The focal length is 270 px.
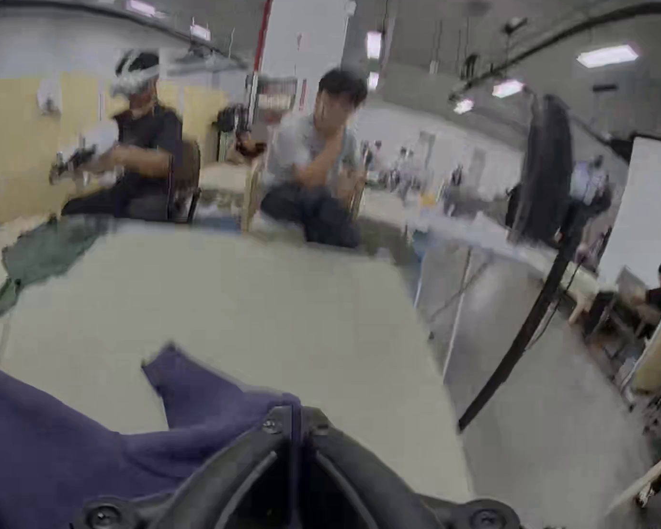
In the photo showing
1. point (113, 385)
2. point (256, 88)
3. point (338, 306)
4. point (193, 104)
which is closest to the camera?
point (113, 385)

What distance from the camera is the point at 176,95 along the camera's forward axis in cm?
215.7

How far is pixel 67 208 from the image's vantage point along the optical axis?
34.00 inches

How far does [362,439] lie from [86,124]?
7.995 feet

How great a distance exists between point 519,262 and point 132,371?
3.176 ft

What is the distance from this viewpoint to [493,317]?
2137 mm

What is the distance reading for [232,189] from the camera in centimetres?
173.4

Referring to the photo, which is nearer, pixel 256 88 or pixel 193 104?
pixel 193 104

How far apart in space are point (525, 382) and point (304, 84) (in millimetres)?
3952

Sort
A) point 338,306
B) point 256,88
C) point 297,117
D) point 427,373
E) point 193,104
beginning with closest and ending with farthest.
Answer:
point 427,373
point 338,306
point 297,117
point 193,104
point 256,88

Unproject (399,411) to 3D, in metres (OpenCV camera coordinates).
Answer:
(0.125, 0.248, 0.415)

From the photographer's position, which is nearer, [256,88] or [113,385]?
[113,385]

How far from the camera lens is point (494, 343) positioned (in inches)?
70.55

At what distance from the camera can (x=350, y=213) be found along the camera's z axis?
1.112 m

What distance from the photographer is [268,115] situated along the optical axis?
10.842 feet

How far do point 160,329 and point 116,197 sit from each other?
2.853 feet

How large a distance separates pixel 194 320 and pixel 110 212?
0.870m

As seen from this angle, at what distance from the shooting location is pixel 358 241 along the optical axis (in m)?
1.146

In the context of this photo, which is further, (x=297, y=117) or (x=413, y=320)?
(x=297, y=117)

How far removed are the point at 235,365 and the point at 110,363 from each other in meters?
0.235

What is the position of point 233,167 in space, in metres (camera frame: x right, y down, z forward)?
(-0.970, -1.017, 2.590)

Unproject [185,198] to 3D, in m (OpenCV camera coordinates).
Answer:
(-0.733, -0.356, 1.243)

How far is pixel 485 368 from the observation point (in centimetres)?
151.6
